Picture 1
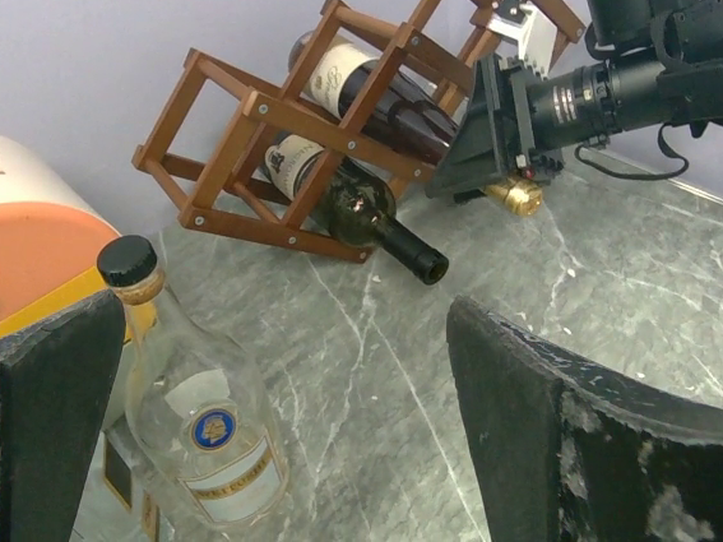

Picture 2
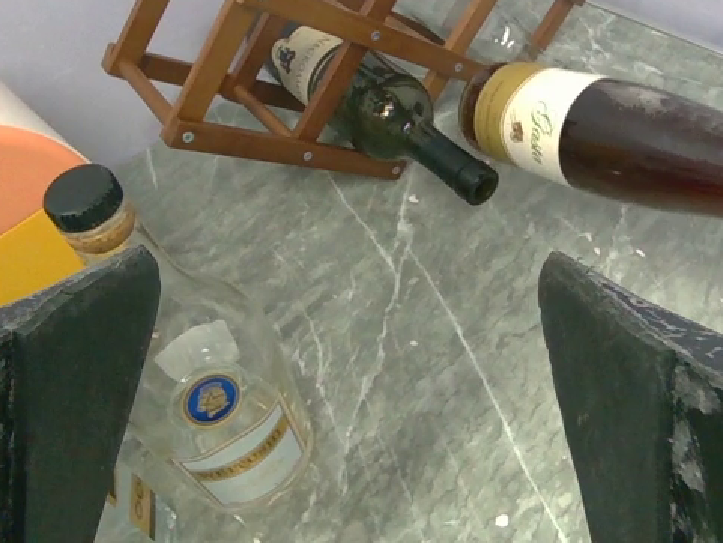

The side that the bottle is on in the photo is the right.
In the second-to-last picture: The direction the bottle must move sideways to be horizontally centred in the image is right.
